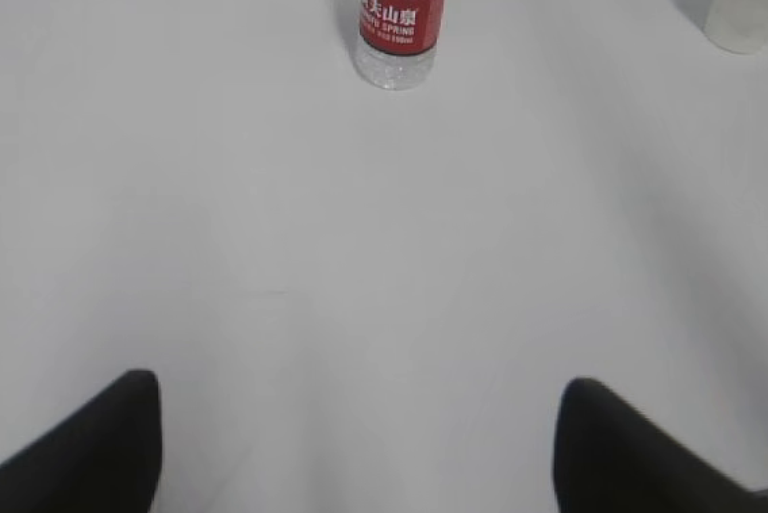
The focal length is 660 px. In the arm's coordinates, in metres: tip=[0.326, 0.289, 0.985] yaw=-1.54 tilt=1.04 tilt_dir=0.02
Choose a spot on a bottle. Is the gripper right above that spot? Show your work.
Bottle: at (403, 7)
Going straight down, the gripper lands: below the image
Error right in the image ≈ 0.033 m
Error up in the image ≈ 0.359 m
Image right, in the arm's axes = (cos(yaw), sin(yaw)) = (cos(-1.54), sin(-1.54)) = (0.031, -1.000)
Image up, in the arm's axes = (-sin(yaw), cos(yaw)) = (1.000, 0.031)
Move = error right × image right + error up × image up = 0.033 × (0.031, -1.000) + 0.359 × (1.000, 0.031) = (0.360, -0.022) m
Target = tip + move = (0.326, 0.289) + (0.360, -0.022) = (0.686, 0.267) m
Length of the move = √(0.360² + (-0.022)²) = 0.361 m
Lined up (within 0.02 m)? 0.361 ≥ 0.02, so no
